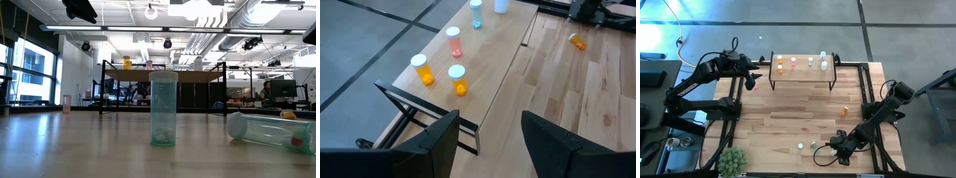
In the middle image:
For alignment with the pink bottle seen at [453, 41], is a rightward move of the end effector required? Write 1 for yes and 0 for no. 0
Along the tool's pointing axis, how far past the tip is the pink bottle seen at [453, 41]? 23.1 centimeters
